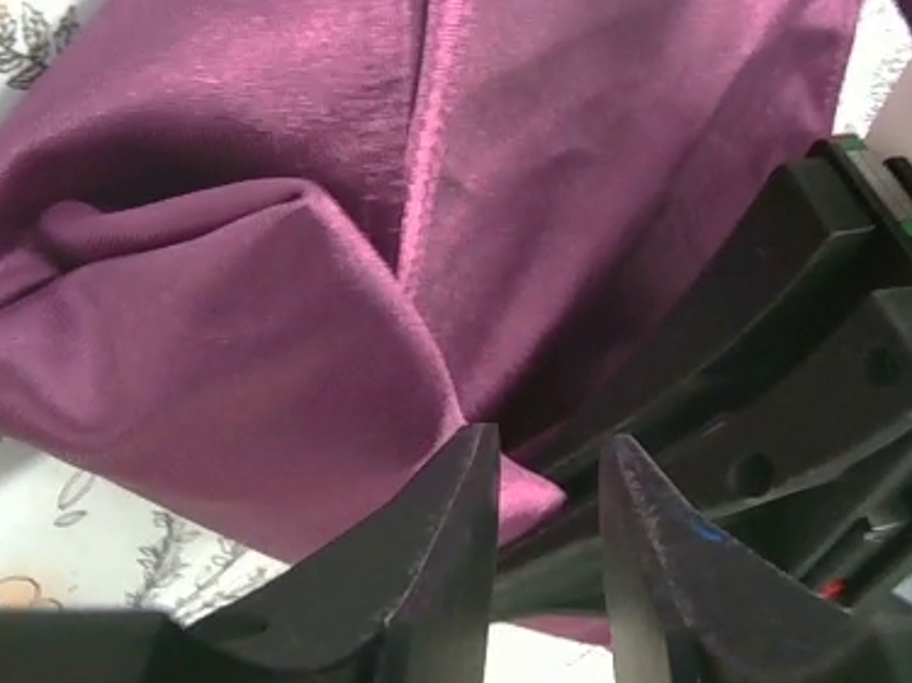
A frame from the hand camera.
does the gripper need to shift right to line up with the purple napkin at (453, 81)
Return JSON. -> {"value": false}
How much more must the gripper move forward for its fingers to be level with the purple napkin? In centimetres, please. Round it. Return JSON. -> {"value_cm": 6}
